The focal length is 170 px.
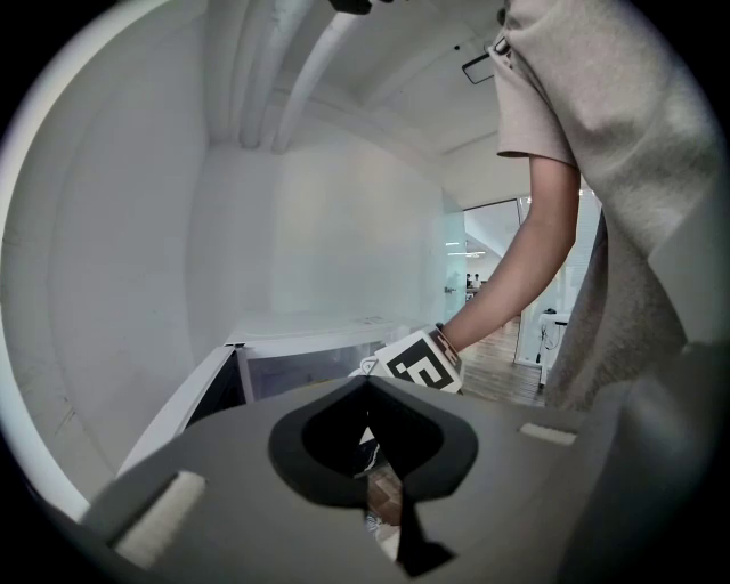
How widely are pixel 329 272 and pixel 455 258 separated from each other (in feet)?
5.99

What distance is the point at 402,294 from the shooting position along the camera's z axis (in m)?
1.61

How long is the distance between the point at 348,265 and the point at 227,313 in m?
0.89

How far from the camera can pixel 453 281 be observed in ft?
7.05

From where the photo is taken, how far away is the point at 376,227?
145.2 cm

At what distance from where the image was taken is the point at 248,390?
0.755ft

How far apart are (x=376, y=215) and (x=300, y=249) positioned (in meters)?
0.75

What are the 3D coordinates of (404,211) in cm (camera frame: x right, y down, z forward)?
(40.8, -80.3, 163.7)

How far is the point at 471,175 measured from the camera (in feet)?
6.95

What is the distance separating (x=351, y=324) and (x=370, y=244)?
3.695ft

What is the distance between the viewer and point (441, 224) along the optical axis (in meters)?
2.02

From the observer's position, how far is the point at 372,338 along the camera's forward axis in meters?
0.35

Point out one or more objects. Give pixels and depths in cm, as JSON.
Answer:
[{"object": "white counter", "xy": [308, 342], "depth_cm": 28.7}]

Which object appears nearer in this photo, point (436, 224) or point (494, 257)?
point (436, 224)

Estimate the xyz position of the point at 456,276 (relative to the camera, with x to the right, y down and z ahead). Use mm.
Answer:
(1279, -189, 2203)

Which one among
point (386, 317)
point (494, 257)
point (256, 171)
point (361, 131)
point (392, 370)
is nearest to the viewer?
point (392, 370)

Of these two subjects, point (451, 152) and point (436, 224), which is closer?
point (436, 224)

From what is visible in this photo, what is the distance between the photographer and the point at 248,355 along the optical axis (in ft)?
0.76
